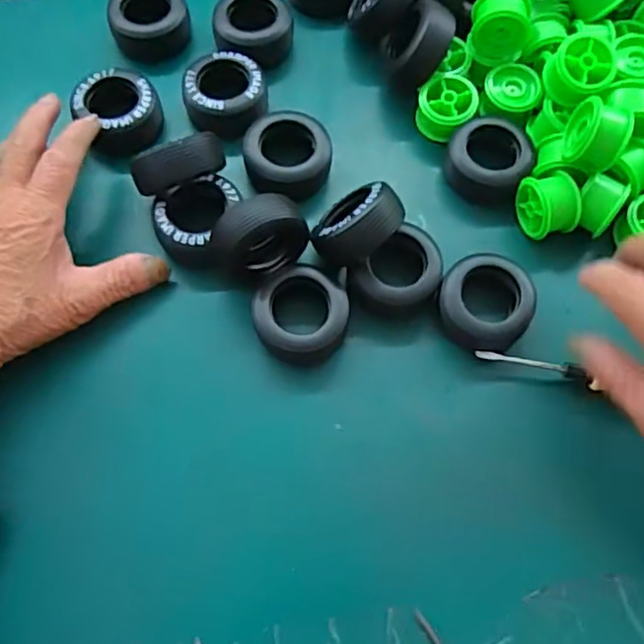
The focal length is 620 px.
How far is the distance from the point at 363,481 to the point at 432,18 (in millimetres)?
257

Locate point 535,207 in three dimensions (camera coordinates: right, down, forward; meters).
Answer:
(0.115, -0.062, 0.334)

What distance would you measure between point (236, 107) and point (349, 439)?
0.20 meters

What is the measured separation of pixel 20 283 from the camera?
0.966ft

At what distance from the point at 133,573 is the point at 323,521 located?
0.295ft

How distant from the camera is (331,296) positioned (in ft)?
1.02

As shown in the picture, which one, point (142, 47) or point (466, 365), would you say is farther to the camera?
point (142, 47)

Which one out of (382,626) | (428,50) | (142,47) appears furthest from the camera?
(142,47)

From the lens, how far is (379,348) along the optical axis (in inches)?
13.02

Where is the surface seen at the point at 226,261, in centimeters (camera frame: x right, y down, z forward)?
(-4.7, -3.0, 30.5)

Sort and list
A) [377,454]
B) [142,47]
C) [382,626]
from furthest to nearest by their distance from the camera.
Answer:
1. [142,47]
2. [377,454]
3. [382,626]

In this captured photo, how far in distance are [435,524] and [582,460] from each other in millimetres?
79

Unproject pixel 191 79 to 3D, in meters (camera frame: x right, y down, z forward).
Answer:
(-0.076, -0.142, 0.364)

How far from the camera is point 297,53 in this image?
408 mm

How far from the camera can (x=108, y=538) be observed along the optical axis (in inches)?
11.30

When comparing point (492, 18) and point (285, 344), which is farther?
point (492, 18)

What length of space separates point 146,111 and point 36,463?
201 mm

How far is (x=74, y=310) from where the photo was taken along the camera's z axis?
1.008ft

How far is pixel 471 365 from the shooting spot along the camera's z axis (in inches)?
12.72

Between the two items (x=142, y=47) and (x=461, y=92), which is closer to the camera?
(x=461, y=92)

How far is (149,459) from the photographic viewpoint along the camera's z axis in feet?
1.00

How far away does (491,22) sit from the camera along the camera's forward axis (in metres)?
0.36

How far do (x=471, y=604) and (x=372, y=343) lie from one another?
13.5 centimetres
